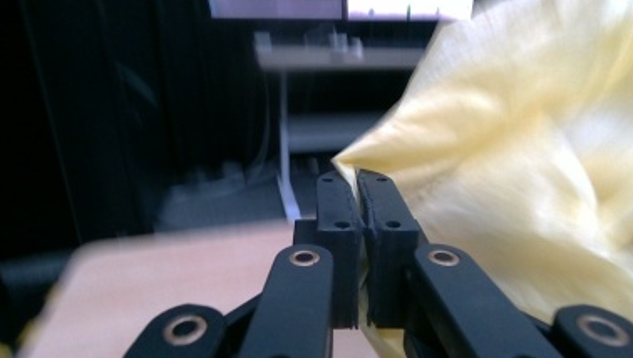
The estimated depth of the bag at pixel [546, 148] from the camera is 5 inches.
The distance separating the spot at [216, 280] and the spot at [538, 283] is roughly 14 inches.
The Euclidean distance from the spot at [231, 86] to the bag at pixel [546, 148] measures 75 inches.
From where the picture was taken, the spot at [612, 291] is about 4 inches away.
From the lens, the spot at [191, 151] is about 80 inches away.
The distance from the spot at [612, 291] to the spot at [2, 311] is 58 inches.
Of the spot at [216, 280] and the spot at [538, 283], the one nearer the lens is the spot at [538, 283].
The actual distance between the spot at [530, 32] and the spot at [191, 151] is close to 80 inches.
